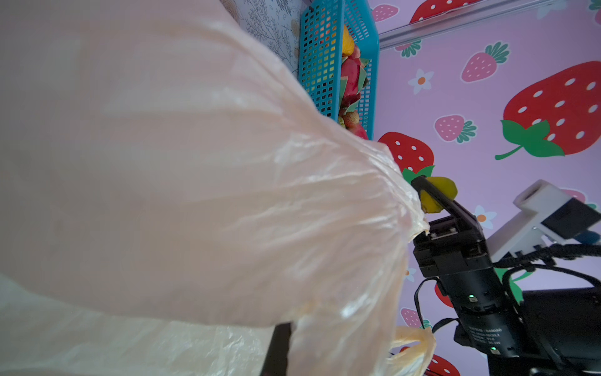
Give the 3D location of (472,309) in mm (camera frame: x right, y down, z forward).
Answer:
(210, 120, 241)

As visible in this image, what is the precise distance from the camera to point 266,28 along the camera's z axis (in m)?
0.353

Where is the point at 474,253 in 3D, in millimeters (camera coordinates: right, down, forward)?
(193, 55, 220)

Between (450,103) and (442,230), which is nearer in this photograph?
(442,230)

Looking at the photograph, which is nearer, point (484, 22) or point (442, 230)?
point (442, 230)

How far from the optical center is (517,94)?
0.506 metres

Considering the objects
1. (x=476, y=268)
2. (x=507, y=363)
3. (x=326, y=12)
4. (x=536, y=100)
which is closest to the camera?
(x=476, y=268)

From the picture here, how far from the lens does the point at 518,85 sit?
0.504m

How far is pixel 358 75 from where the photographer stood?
0.471 metres

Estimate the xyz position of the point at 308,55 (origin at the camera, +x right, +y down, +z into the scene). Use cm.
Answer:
(3.3, -26.1, 41.3)

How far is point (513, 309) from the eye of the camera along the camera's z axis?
0.762ft

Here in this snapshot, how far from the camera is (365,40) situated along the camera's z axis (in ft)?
1.752

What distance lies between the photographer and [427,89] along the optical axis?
0.605m

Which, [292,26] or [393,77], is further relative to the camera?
[393,77]

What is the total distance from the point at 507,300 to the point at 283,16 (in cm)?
51.5

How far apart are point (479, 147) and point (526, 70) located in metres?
0.176

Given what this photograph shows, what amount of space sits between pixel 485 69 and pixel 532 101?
0.124 metres

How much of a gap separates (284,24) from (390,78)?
0.424 meters

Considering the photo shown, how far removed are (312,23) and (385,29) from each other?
13.42 inches

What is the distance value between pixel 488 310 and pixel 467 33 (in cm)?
64.6

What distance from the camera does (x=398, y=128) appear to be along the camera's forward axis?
66.0 cm

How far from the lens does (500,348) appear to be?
23.2cm

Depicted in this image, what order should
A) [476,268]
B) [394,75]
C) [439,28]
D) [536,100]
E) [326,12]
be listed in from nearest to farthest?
[476,268] < [326,12] < [536,100] < [439,28] < [394,75]
